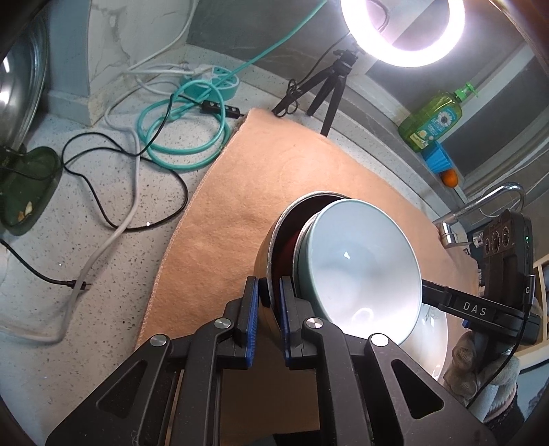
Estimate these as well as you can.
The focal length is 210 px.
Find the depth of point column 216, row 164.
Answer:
22.3 cm
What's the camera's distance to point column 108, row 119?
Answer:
22.3 cm
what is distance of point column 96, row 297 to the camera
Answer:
15.0 cm
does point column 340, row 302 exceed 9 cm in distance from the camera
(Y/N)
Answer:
Y
